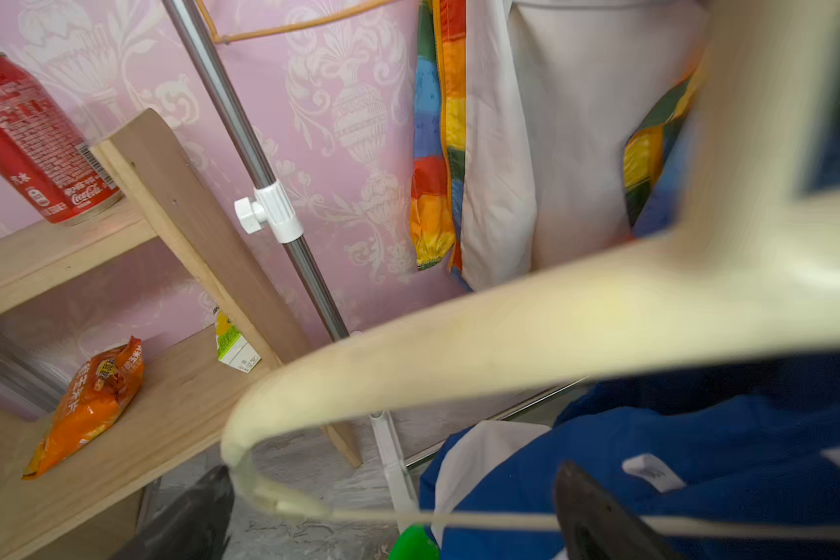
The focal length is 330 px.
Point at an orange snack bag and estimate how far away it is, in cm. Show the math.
Location: (107, 380)
Edges: (64, 396), (107, 428)
Apparent size = sqrt((107 - 64)**2 + (428 - 396)**2) = 54 px
Actual size ~ 6.7 cm
Depth = focal length * actual size / apparent size = 330 * 6.7 / 54 = 40.9 cm
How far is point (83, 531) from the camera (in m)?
0.476
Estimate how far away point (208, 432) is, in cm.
37.3
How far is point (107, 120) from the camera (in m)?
0.392
